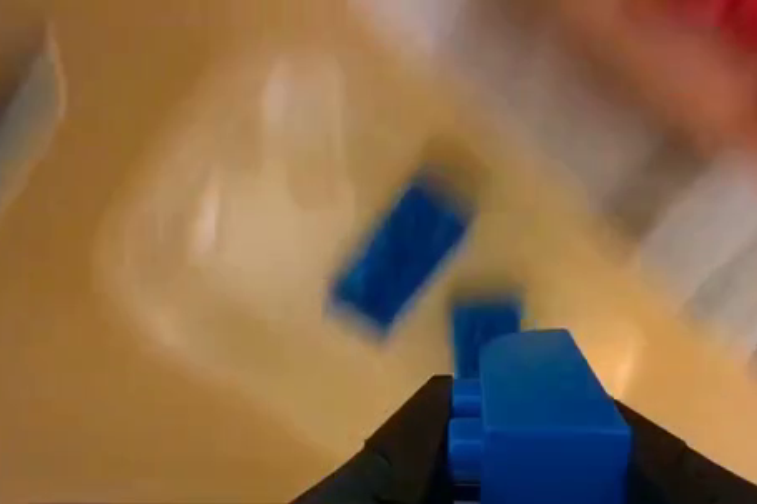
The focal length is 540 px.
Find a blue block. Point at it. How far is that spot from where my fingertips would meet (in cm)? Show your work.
Where the fingertips would meet: at (509, 398), depth: about 11.0 cm
Blue block: at (418, 233), depth: about 22.1 cm
Forward = object depth - fingertip depth = 22.1 - 11.0 = 11.1 cm
Right of the fingertips: about -2.7 cm
Down from the fingertips: about -4.8 cm
Straight-line distance = sqrt(forward^2 + right^2 + down^2) = sqrt(11.1^2 + (-2.7)^2 + (-4.8)^2) = 12.4 cm
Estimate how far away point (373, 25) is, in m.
0.21
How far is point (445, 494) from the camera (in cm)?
7.4
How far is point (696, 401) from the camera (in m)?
0.31
